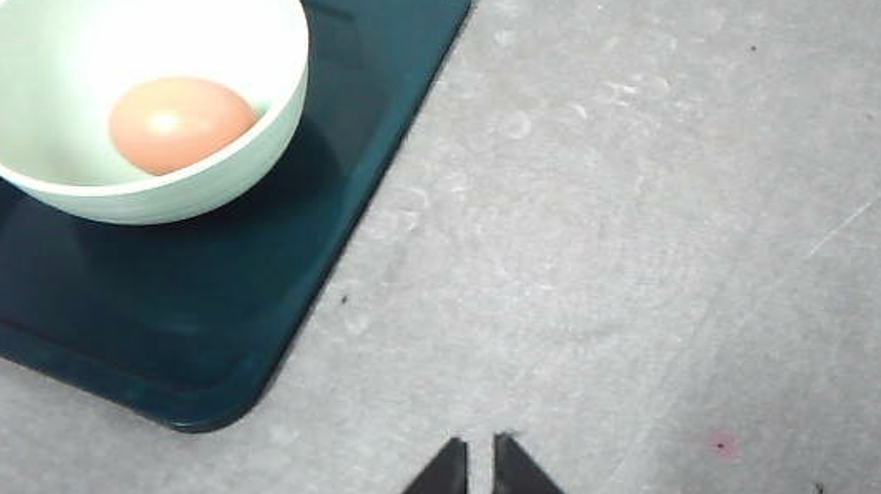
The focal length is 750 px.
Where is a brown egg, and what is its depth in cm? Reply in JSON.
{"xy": [182, 125], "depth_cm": 30.7}
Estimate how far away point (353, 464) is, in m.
0.280
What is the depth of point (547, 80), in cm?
36.8
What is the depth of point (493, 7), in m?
0.391
